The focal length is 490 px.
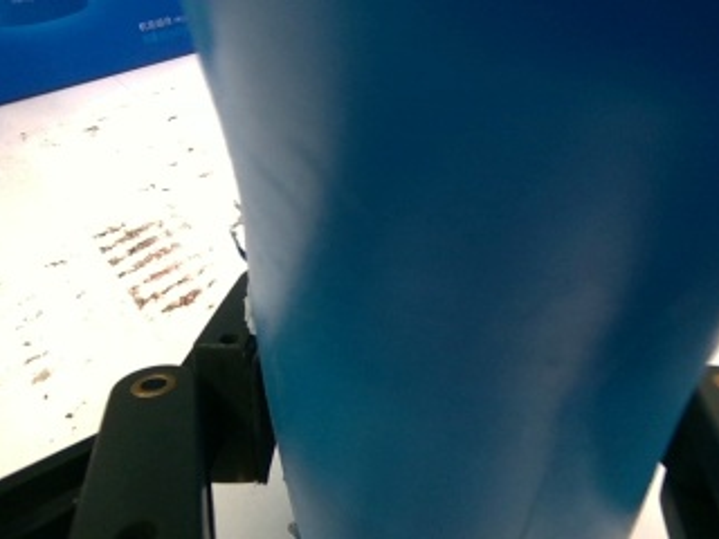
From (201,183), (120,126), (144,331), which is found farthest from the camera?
(120,126)

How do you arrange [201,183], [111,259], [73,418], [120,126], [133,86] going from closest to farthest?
[73,418]
[111,259]
[201,183]
[120,126]
[133,86]

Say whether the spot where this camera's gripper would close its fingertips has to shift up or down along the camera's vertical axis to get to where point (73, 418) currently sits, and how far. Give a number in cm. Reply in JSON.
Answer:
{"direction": "down", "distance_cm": 4.3}

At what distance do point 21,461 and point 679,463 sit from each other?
0.549 ft

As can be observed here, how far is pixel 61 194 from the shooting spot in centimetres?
25.8

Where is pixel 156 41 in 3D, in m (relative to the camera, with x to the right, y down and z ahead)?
(-0.160, -0.179, 0.383)

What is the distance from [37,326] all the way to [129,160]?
12.5cm

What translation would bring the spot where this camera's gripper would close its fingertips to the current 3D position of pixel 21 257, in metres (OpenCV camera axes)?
(-0.163, -0.012, 0.109)

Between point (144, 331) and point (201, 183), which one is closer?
point (144, 331)

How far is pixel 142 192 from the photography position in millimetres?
257

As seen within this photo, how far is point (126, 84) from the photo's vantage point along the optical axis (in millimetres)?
364

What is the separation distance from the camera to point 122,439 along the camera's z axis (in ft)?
0.20

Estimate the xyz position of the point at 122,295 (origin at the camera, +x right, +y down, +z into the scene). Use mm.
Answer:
(-98, 11, 202)

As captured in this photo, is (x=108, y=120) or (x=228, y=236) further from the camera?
(x=108, y=120)

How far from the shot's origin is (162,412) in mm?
67

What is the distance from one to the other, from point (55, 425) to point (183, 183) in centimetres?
14.2

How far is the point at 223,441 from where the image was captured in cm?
8.0

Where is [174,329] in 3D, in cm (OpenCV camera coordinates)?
(-7.1, 2.3, 18.8)

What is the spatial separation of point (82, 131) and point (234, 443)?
30.0 centimetres

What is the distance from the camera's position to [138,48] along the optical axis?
378 mm

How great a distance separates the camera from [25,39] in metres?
0.33

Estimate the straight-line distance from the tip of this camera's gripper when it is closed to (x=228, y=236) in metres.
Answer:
0.14

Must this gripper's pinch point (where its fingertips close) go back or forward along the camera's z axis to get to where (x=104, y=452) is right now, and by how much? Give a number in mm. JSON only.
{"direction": "back", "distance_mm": 53}

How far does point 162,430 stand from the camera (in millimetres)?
63

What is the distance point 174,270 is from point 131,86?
0.22 metres

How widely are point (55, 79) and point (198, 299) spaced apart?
26.4 centimetres

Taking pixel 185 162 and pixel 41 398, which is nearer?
pixel 41 398
